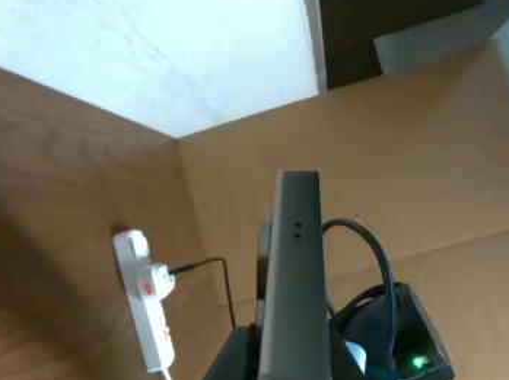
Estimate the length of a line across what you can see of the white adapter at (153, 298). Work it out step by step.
Real size ≈ 20.5 cm
Edges: (135, 230), (170, 362)
Size in the image = √((170 − 135)² + (362 − 230)²) = 137 px
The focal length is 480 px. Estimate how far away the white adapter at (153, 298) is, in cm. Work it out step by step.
Distance = focal length × real size / size in the image = 480 × 20.5 / 137 = 71.8 cm
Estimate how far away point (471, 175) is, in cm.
104.0
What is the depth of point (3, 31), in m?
0.465
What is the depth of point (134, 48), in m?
0.588
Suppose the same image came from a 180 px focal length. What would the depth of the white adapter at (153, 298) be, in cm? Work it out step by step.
Distance = focal length × real size / size in the image = 180 × 20.5 / 137 = 26.9 cm
